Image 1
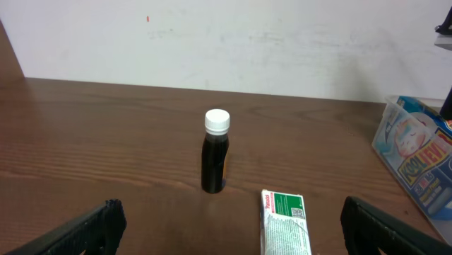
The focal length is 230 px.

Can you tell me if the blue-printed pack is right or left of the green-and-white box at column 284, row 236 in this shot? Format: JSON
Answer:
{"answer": "right"}
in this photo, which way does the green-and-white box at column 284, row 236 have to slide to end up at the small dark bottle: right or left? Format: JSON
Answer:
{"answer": "left"}
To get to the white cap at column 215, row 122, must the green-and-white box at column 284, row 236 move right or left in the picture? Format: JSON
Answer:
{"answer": "left"}
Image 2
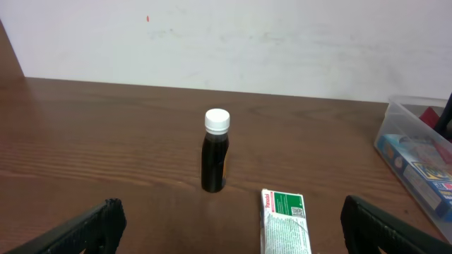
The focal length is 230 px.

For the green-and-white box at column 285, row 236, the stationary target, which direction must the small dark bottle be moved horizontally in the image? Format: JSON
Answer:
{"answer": "right"}
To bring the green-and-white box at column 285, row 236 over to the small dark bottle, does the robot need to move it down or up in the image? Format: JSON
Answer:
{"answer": "up"}
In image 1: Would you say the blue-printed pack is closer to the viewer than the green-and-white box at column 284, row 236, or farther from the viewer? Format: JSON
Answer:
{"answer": "farther"}
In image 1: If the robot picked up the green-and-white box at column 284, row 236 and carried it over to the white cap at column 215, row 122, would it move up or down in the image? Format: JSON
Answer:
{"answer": "up"}
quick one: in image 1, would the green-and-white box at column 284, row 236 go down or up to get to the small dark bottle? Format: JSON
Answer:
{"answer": "up"}
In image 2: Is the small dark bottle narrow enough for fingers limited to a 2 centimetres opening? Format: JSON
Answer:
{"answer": false}
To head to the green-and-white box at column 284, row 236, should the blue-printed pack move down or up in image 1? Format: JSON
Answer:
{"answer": "down"}
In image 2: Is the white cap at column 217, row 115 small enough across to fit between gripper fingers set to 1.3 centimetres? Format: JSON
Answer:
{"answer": false}
